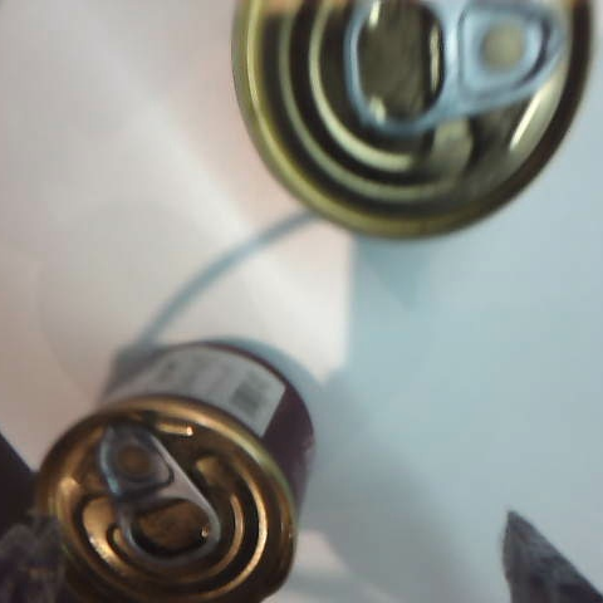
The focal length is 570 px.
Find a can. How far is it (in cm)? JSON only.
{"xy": [400, 135], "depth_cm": 9.3}
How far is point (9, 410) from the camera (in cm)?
15.6
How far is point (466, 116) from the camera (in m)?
0.091
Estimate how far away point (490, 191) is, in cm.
9.4
